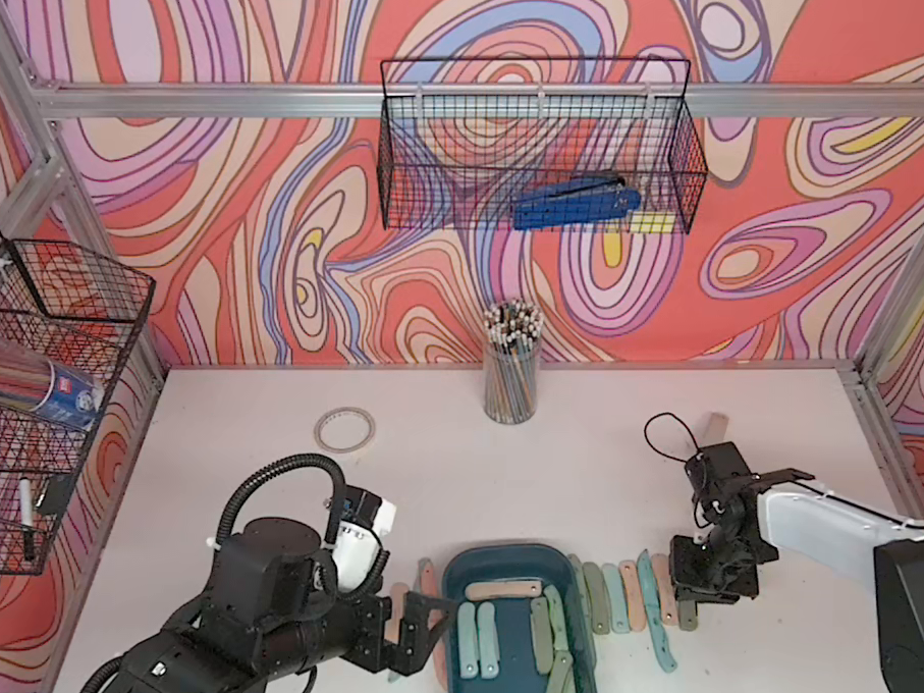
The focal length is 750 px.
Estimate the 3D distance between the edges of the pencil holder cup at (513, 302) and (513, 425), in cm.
19.7
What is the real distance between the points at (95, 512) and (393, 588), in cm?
46.4
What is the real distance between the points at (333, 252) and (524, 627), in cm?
60.5
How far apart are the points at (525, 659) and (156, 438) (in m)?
0.656
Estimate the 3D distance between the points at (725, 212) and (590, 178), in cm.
26.2
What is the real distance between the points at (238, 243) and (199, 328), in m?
0.184
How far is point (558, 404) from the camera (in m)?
1.188
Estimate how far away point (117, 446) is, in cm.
115.3
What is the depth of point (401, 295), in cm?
116.6
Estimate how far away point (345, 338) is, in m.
1.224
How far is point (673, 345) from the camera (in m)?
1.251
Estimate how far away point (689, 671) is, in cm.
91.1
